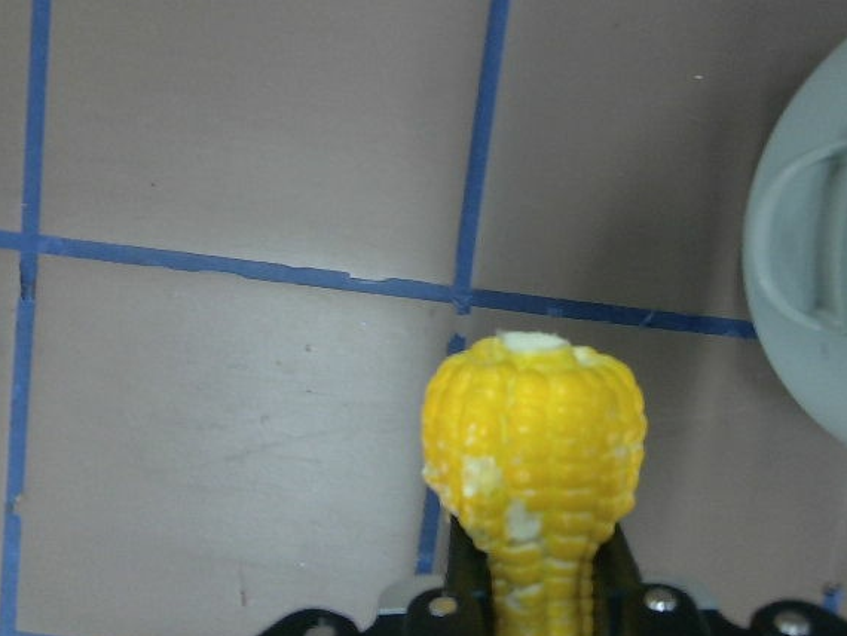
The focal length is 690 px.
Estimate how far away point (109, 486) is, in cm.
39.3
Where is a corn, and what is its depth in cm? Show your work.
Pixel: (534, 416)
Opposite edges: (437, 493), (633, 493)
Apparent size = 633 - 437 = 196 px
Real size ≈ 4.1 cm
Depth = focal length * real size / apparent size = 690 * 4.1 / 196 = 14.4 cm
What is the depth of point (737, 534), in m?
0.396
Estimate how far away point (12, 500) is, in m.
0.394
